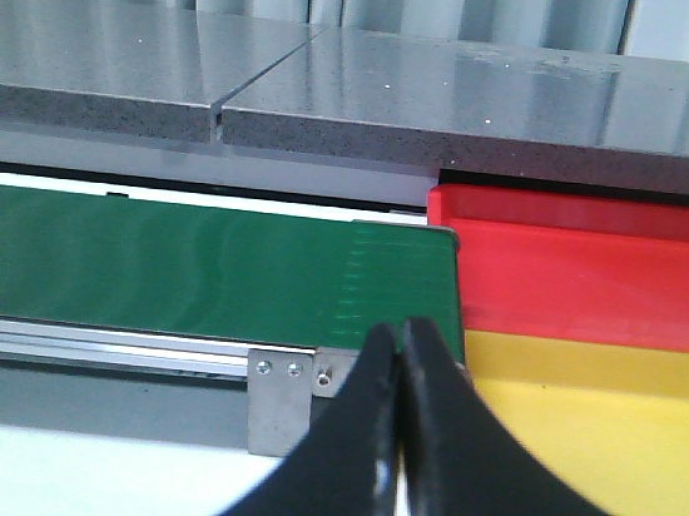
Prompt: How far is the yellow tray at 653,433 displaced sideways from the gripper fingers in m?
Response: Estimate: 0.148 m right.

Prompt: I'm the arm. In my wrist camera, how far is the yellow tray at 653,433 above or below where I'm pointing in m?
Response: About 0.189 m down.

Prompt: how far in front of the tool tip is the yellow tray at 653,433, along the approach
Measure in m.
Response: The yellow tray at 653,433 is 0.202 m ahead.

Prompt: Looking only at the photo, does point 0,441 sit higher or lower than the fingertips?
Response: Point 0,441 is lower in the photo.

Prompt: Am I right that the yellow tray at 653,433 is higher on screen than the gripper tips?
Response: No.

